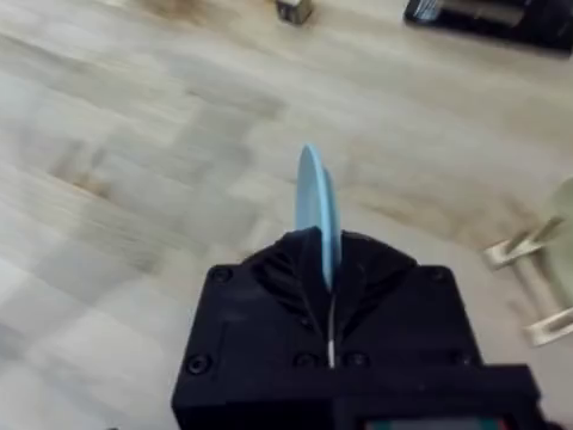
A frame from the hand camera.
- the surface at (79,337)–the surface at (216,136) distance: 22.7 cm
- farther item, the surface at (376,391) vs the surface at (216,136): the surface at (216,136)
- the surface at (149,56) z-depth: 53.0 cm
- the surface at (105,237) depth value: 43.6 cm
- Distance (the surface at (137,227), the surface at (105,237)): 3.2 cm
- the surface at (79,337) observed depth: 39.7 cm
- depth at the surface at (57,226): 45.0 cm
